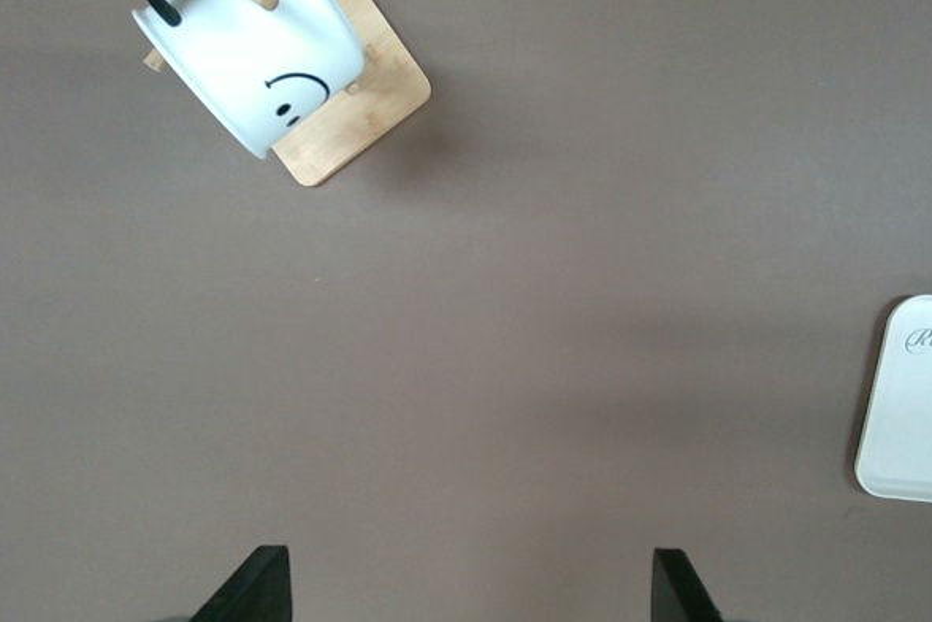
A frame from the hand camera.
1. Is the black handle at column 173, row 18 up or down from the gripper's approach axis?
Up
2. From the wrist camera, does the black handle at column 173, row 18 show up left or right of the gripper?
Left
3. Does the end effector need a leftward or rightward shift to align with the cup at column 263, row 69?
Left
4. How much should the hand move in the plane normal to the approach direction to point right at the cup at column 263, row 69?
119mm left, 194mm up
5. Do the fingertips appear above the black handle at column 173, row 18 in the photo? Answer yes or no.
No
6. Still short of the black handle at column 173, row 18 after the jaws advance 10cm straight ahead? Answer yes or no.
Yes
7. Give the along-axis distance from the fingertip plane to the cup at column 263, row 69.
172mm
